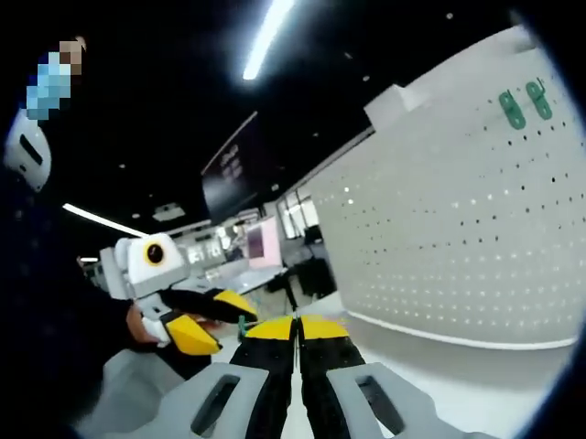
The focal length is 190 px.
Compute the norm of the vector from the spot at pixel (204, 184) to the spot at pixel (312, 360).
(a) 1.1 m
(b) 0.2 m
(c) 0.3 m
(d) 0.6 m
a
Compute the norm of the vector from the spot at pixel (374, 112) to the spot at pixel (279, 60).
(a) 2.7 m
(b) 1.6 m
(c) 1.0 m
b
Compute the norm of the vector from the spot at pixel (224, 272) to the spot at pixel (446, 195).
(a) 40.2 m
(b) 4.0 m
(c) 18.7 m
(d) 8.7 m
b
i need the depth for the spot at pixel (224, 272)
(a) 2.4 m
(b) 3.7 m
(c) 5.9 m
(d) 9.3 m
b
How far from the camera would you say the spot at pixel (374, 112) is?
(a) 1.2 m
(b) 4.8 m
(c) 9.7 m
(d) 2.4 m
d
which of the spot at pixel (446, 195) and the spot at pixel (312, 360) does the camera see from farther away
(a) the spot at pixel (446, 195)
(b) the spot at pixel (312, 360)
a
